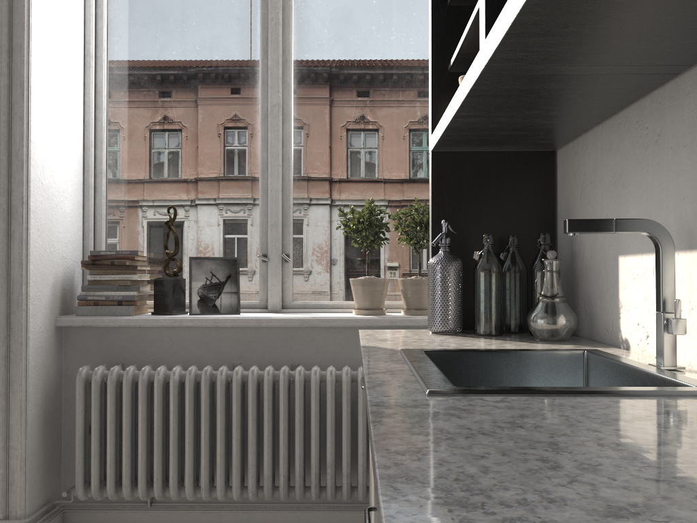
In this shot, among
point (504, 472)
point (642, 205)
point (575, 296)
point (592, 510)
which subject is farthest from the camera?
point (575, 296)

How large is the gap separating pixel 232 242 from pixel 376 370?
184cm

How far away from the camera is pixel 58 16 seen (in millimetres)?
2581

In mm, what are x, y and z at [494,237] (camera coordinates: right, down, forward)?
(472, -95, 1950)

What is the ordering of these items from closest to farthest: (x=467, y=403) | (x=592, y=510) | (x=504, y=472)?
(x=592, y=510), (x=504, y=472), (x=467, y=403)

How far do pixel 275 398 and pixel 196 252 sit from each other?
791mm

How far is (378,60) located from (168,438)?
6.38 ft

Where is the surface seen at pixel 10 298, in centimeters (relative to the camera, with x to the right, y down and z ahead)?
(-131, 12, 234)

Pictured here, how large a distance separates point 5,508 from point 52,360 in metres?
0.58

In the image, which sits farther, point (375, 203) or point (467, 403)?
point (375, 203)

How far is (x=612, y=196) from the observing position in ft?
5.05

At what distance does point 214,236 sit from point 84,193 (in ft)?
2.06

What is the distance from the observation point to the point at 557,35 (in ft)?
3.30

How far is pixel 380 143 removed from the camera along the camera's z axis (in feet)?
9.36

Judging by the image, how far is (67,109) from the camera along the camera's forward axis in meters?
2.66

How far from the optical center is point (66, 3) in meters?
2.65

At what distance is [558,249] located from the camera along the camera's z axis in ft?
6.38

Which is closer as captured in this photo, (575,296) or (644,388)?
(644,388)

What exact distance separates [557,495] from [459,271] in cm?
136

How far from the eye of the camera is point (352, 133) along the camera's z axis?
286 centimetres

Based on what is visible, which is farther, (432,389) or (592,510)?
(432,389)

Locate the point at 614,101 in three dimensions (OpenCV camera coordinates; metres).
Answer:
(0.61, -0.38, 1.39)

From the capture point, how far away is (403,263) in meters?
2.84
